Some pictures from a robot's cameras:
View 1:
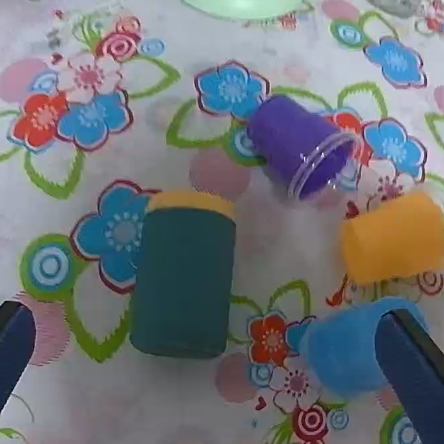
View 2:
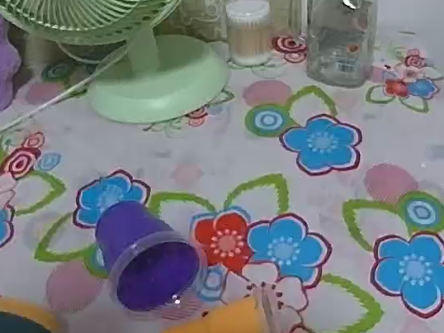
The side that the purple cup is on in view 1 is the right.
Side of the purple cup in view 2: left.
